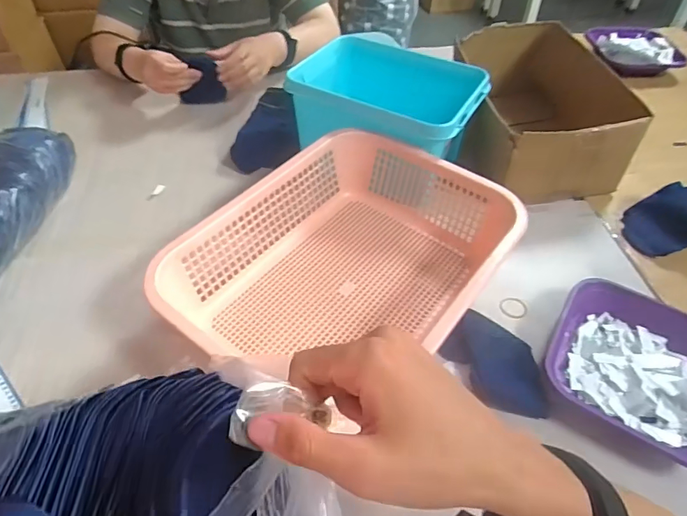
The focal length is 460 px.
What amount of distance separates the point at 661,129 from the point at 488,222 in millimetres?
545

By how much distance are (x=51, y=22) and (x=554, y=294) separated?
8.454ft

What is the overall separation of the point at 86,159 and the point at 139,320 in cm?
41.2

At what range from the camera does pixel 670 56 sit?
1055 millimetres

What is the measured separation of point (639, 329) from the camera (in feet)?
1.826

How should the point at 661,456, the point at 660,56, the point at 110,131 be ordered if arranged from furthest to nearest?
the point at 660,56 → the point at 110,131 → the point at 661,456

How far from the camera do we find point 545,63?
86.4 centimetres

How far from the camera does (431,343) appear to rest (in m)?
0.434

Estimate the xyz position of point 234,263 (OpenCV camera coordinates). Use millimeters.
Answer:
(-140, 8, 591)

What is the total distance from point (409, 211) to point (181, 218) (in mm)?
346

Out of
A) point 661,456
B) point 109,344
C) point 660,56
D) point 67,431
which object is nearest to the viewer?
point 67,431

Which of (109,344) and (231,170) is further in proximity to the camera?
(231,170)

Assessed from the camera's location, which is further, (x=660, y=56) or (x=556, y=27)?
(x=660, y=56)

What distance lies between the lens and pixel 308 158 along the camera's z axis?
636 mm

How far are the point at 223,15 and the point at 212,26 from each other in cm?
4.8

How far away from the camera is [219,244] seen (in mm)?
557

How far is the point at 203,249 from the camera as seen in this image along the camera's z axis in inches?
21.25

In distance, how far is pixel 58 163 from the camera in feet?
2.368

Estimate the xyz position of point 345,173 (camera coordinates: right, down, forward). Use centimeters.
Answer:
(0.4, -12.8, 69.5)

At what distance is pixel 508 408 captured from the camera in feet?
1.650

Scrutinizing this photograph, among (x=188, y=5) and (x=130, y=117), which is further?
(x=188, y=5)

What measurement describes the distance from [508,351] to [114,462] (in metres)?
0.413

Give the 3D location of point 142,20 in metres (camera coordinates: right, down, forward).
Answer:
(-0.489, -0.577, 1.116)
